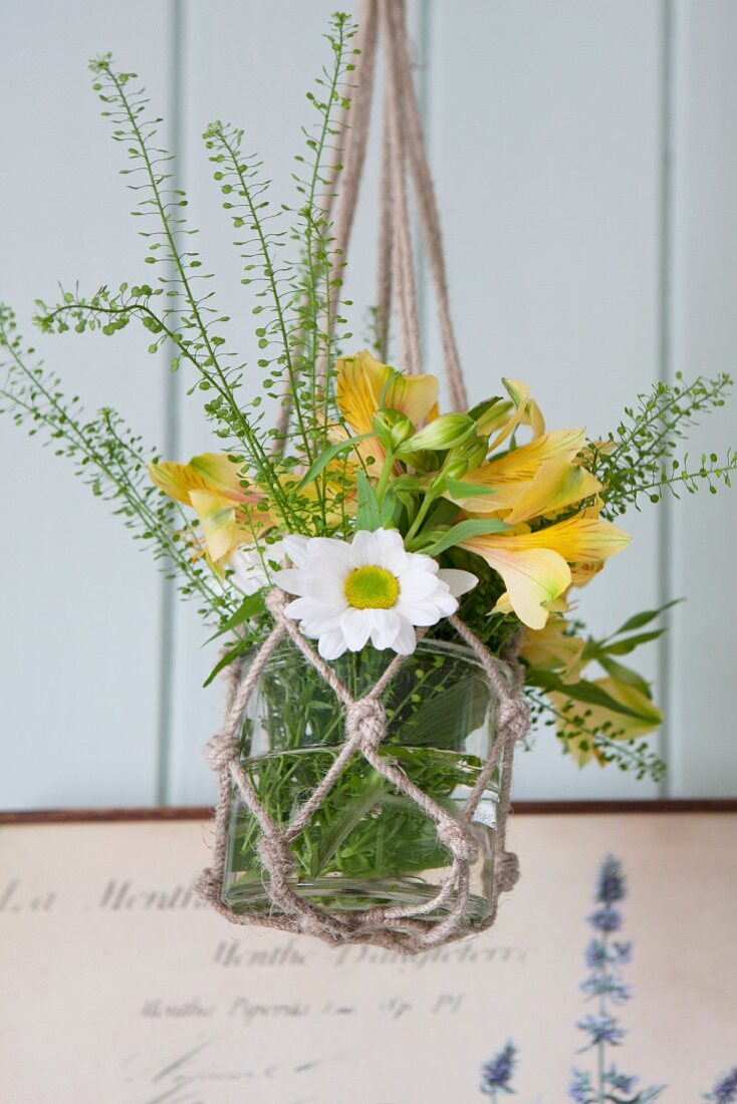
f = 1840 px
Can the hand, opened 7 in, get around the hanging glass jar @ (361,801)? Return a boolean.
true
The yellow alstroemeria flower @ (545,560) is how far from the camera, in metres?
0.535
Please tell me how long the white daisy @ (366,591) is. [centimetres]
5.8
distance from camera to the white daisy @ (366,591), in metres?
0.535
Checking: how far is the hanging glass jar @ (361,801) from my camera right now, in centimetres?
54.4
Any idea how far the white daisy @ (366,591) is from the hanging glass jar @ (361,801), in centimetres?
6.3
